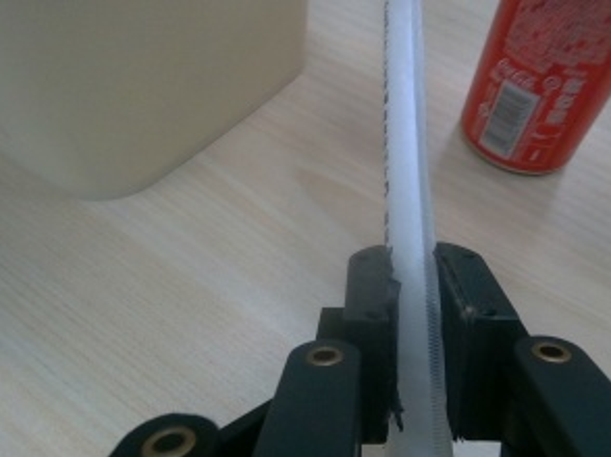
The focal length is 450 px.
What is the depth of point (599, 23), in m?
0.147
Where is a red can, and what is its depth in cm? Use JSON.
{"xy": [564, 44], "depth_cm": 15.5}
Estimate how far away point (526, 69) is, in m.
0.167
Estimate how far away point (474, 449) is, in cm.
12.9
